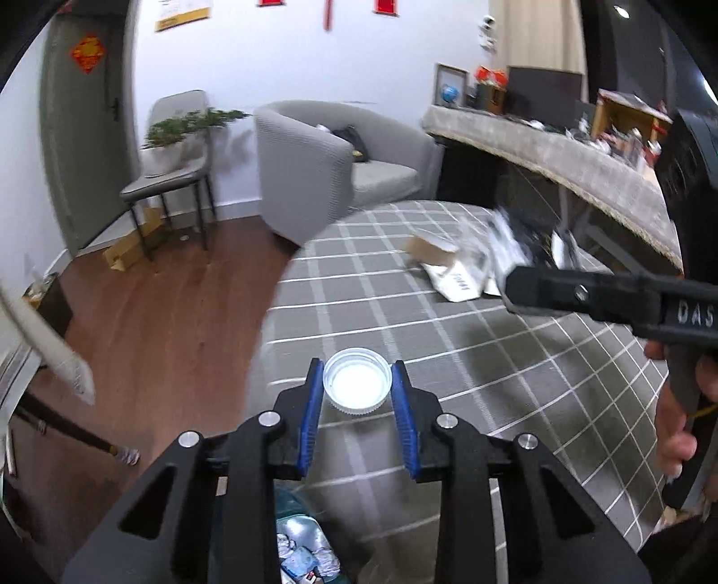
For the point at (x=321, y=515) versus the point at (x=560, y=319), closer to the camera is the point at (x=321, y=515).
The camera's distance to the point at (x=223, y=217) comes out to 1.473 meters.
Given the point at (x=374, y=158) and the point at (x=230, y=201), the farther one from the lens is the point at (x=230, y=201).
